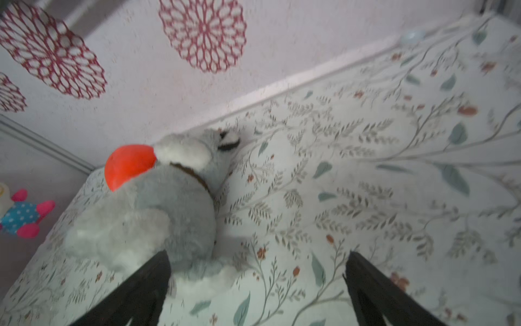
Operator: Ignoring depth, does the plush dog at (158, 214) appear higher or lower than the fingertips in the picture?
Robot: Higher.
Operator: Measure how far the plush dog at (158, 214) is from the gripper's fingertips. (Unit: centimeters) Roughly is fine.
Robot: 15cm.
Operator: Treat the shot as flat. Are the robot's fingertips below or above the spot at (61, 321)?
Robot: Above.
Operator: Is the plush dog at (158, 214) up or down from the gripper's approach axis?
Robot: Down.
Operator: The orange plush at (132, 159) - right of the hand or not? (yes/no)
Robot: No.
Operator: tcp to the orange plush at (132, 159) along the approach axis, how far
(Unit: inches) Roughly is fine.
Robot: 11in.
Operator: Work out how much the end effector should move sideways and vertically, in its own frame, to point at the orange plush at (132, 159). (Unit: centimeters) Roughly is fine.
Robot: Left 27cm and down 8cm.
